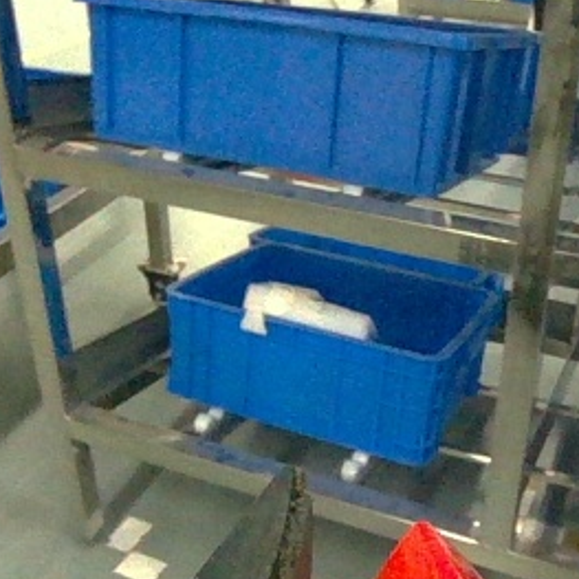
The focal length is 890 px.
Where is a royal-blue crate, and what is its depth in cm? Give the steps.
Position in the image: (384, 399)
Edge pixels: (171, 295), (471, 382)
Span in pixels = √((471 - 171)² + (382 - 295)²) = 312 px
True span ≈ 44.7 cm
Depth = focal length × true span / span in pixels = 890 × 44.7 / 312 = 127.5 cm
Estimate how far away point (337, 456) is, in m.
1.342
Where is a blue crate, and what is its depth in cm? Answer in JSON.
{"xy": [377, 102], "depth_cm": 93.2}
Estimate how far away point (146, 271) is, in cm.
198.8
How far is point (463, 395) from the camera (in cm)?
131.4
